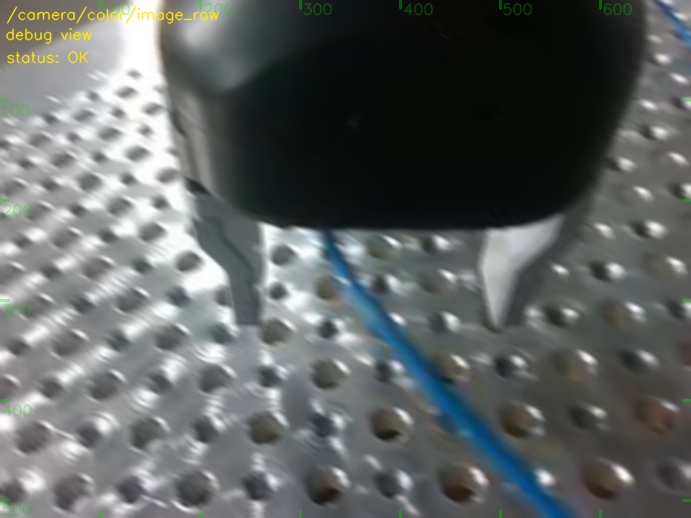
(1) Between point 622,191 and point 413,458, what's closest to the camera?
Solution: point 413,458
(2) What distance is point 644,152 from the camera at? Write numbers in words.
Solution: twenty centimetres
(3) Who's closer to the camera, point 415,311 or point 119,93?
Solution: point 415,311
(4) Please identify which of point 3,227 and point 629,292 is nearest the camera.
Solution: point 629,292
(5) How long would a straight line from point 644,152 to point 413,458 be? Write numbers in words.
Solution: twelve centimetres
